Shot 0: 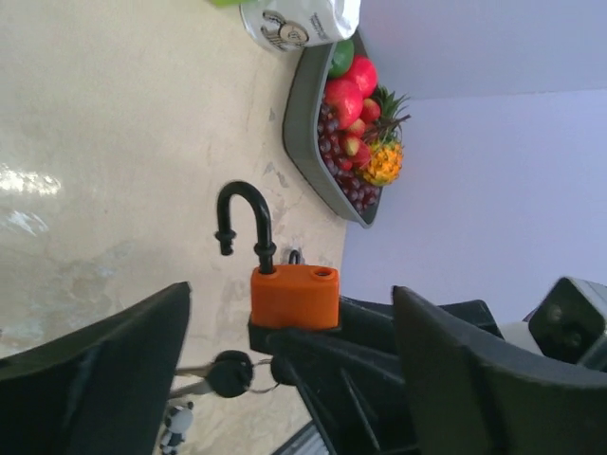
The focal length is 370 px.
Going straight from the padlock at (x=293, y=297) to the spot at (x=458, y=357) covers 4 inches.
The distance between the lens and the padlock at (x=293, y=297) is 7 inches.
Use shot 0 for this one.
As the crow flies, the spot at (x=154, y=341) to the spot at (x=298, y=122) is 17 inches.
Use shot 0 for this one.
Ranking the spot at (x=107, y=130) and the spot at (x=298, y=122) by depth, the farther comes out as the spot at (x=298, y=122).
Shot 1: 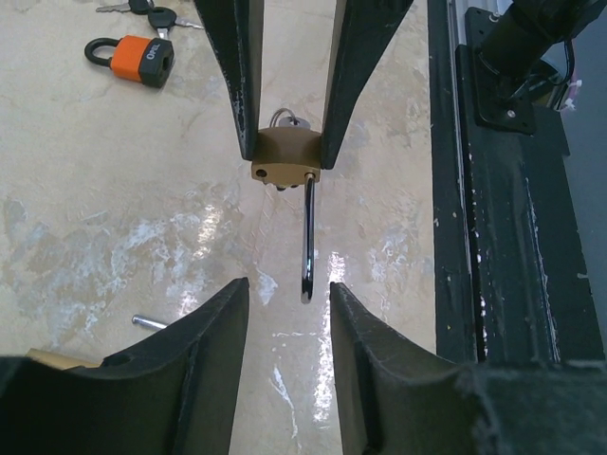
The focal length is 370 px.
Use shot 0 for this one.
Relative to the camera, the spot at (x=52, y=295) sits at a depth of 11 inches.
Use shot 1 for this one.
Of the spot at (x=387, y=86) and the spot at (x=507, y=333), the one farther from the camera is the spot at (x=387, y=86).
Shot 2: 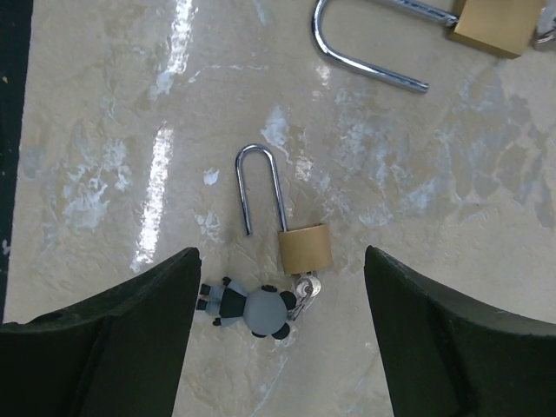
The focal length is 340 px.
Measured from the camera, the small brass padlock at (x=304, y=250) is 8 inches away.
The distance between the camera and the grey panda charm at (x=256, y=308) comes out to 8 inches.
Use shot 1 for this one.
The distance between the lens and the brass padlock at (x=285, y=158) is 6 inches.
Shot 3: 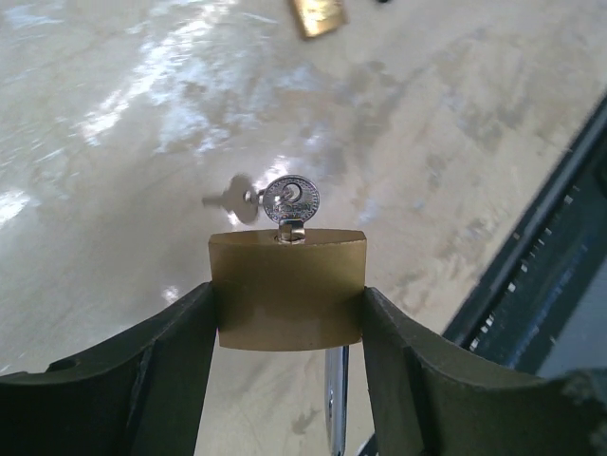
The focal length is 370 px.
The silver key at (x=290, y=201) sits 5 inches from the camera.
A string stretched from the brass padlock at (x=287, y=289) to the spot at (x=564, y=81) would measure 15 inches.
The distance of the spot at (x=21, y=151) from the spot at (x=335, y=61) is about 7 inches.
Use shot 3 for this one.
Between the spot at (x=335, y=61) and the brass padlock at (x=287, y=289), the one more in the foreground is the brass padlock at (x=287, y=289).
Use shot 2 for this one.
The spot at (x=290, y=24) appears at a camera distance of 8 inches.
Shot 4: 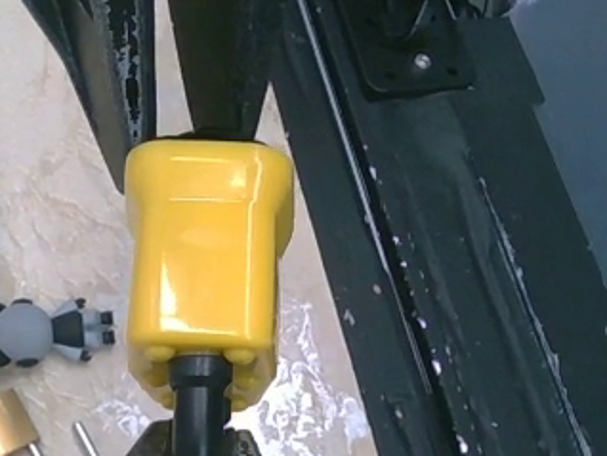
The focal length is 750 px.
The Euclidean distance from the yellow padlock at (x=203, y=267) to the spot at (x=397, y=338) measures 11 inches.
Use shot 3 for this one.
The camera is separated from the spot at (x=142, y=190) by 8 inches.
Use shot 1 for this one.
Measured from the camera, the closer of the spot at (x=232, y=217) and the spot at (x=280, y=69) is the spot at (x=232, y=217).
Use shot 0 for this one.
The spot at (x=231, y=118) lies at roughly 17 inches from the camera.
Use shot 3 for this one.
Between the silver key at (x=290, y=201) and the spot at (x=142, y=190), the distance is 4 inches.
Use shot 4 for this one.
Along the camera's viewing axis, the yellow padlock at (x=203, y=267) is 5 inches out.
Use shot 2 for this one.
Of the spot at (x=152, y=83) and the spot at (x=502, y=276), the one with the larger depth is the spot at (x=502, y=276).
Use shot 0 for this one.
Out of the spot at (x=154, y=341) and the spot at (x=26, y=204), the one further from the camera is the spot at (x=26, y=204).
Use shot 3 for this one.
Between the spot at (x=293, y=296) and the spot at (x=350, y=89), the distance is 6 inches.
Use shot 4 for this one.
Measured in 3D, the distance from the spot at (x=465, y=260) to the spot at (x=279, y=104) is 5 inches.
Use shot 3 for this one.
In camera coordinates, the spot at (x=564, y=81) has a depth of 14 inches.
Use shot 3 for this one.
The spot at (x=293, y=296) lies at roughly 5 inches from the camera.
